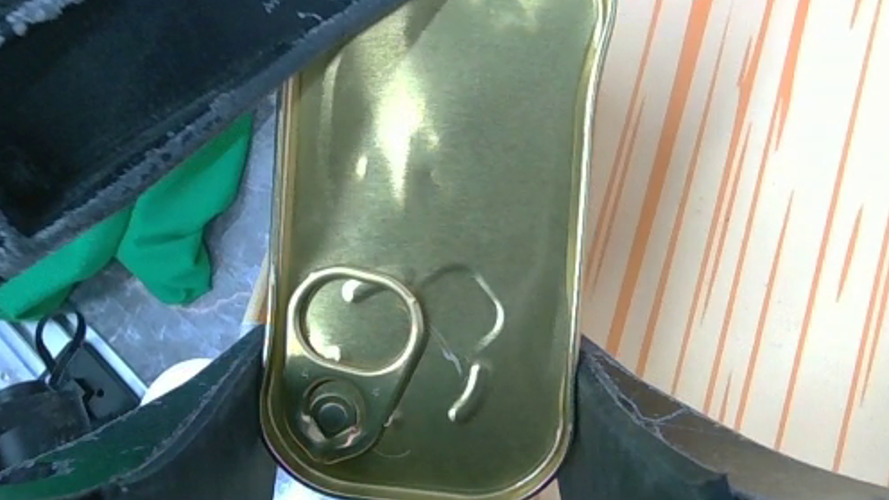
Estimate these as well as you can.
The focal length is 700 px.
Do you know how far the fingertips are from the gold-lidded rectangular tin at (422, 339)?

Looks like 0.032 meters.

